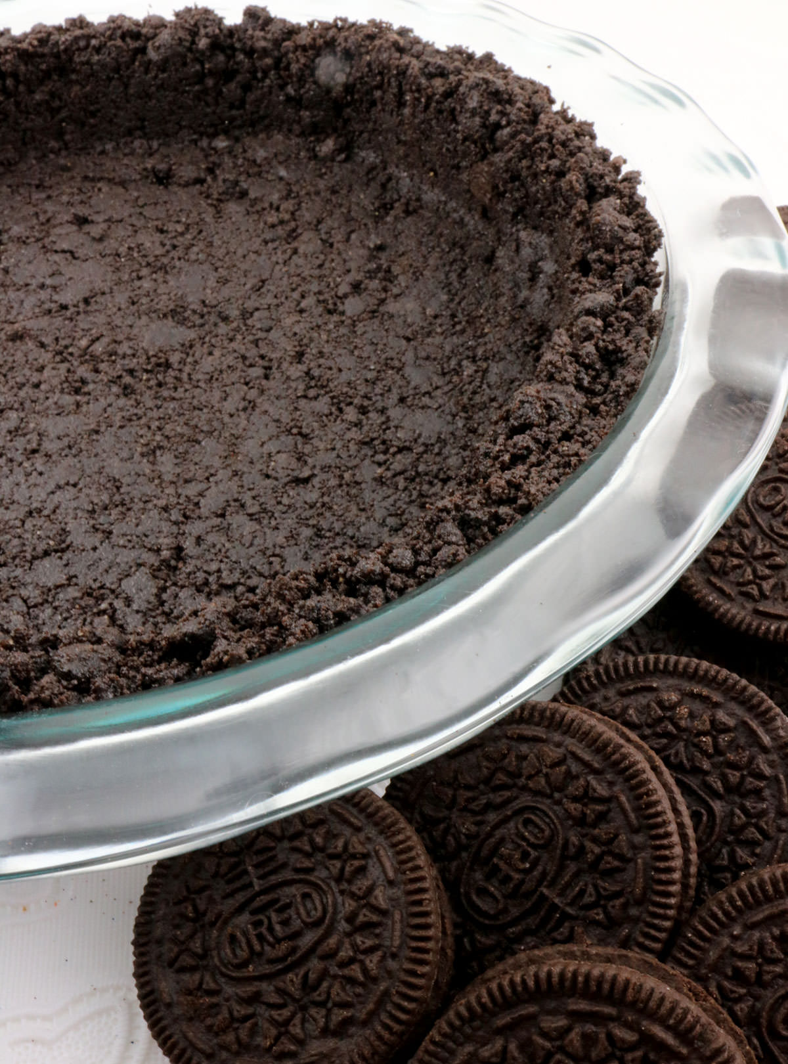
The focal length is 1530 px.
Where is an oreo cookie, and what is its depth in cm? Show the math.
Position in the image: (547, 837)
Edges: (399, 777), (681, 898)
Apparent size = √((681 - 399)² + (898 - 777)²) = 307 px
Real size ≈ 4.2 cm
Distance = focal length · real size / apparent size = 1530 · 4.2 / 307 = 20.9 cm
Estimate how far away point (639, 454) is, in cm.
19.5
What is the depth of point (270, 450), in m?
0.225
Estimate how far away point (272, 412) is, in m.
0.229
